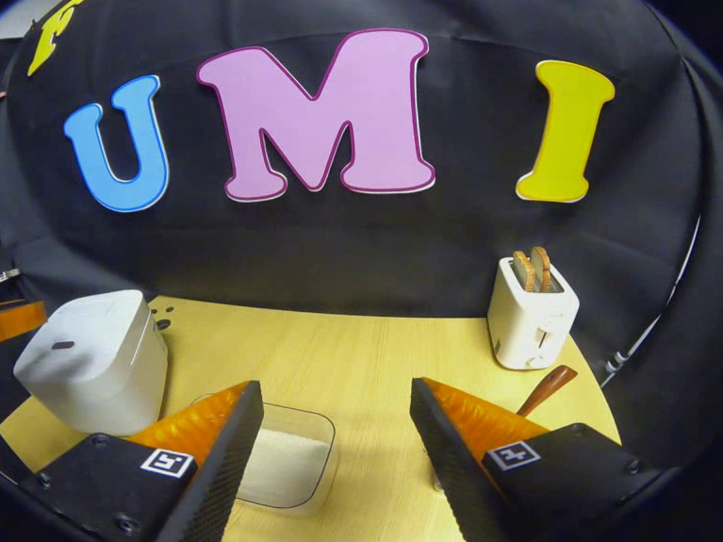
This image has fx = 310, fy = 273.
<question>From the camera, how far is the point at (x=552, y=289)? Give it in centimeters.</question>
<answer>I'd estimate 49.1cm.</answer>
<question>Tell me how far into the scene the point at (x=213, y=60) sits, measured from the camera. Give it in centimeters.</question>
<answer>About 32.4cm.</answer>
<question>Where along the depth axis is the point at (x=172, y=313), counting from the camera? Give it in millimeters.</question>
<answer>I'd estimate 720mm.</answer>
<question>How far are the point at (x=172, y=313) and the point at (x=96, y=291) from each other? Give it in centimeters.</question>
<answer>About 28.2cm, straight-line.</answer>
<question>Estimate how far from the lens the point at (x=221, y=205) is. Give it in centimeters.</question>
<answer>Estimated at 50.4cm.</answer>
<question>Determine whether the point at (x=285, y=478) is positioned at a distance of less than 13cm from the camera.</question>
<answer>No.</answer>
